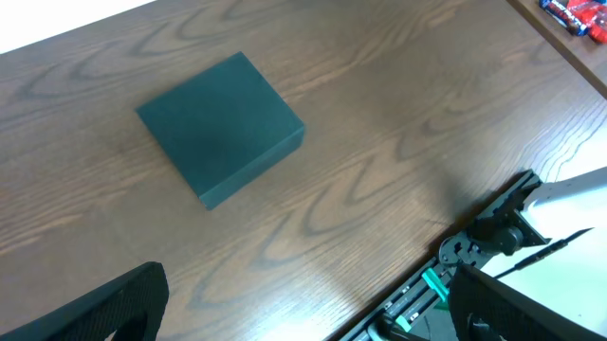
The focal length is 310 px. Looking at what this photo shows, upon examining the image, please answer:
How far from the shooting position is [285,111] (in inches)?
20.19

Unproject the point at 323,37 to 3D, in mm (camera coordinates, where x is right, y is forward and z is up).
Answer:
(41, 682, 298)

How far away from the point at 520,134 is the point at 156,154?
0.76 meters

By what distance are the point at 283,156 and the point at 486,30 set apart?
63.3cm

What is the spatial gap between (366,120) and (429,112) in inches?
5.76

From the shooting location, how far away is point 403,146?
2.039 ft

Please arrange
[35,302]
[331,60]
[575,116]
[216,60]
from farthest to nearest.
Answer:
[575,116], [331,60], [216,60], [35,302]

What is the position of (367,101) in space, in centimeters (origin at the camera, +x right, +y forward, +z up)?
(13.0, 64.4, 14.5)

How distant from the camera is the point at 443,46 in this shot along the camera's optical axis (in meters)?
0.73

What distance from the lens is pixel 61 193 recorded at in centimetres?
49.5

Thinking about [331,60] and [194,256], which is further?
[331,60]

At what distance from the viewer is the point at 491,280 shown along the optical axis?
0.261 feet

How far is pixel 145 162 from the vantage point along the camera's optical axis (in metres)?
0.53

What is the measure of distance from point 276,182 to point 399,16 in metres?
0.52

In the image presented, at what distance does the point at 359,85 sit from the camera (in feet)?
2.15

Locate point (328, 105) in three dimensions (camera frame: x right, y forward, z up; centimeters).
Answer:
(4.7, 62.6, 13.3)

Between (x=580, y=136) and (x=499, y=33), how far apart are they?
315mm

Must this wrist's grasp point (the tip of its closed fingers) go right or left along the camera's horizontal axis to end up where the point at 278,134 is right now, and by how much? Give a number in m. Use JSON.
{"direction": "left", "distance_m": 0.043}

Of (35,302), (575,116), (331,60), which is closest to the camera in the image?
(35,302)

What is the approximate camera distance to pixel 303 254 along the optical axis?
0.52 m

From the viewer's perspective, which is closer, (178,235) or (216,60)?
(178,235)

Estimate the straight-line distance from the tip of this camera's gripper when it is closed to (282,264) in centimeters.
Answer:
43.5

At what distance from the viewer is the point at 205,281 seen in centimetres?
48.5

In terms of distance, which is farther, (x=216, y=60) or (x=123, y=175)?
(x=216, y=60)

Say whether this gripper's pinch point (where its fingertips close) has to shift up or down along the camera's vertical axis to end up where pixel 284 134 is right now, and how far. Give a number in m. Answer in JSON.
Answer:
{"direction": "up", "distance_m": 0.092}

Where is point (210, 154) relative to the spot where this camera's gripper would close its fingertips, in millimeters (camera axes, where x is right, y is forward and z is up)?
(-144, 373, 59)

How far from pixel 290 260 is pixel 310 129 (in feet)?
0.82
